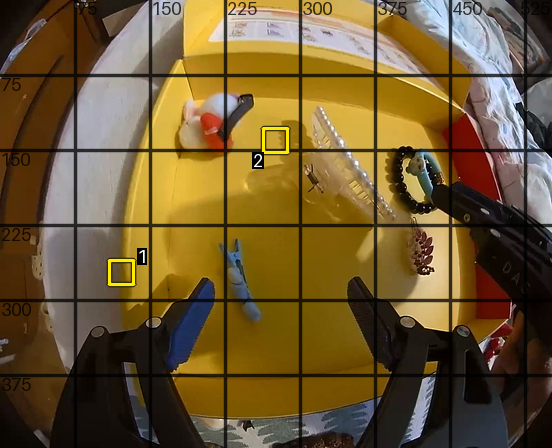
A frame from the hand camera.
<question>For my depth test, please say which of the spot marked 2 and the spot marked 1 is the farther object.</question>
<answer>The more distant is the spot marked 2.</answer>
